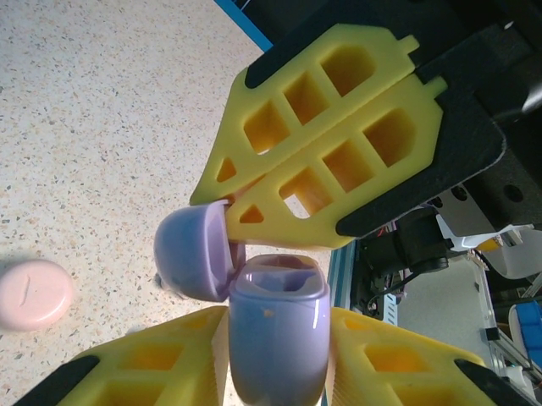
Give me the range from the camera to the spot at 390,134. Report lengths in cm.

7.8 cm

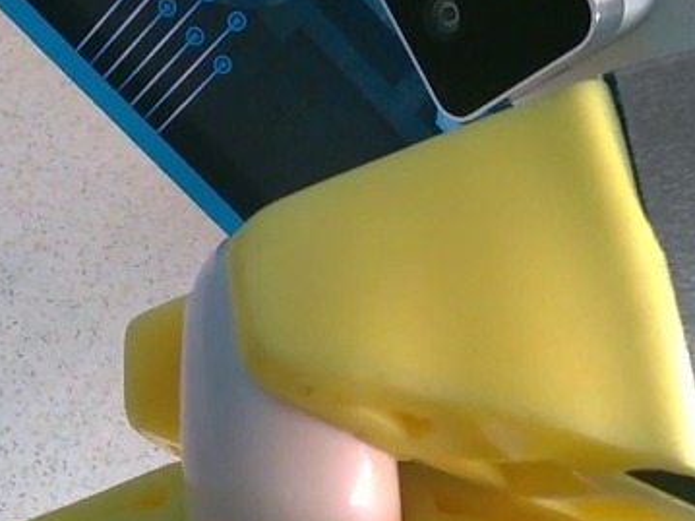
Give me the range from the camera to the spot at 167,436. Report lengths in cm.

10.1 cm

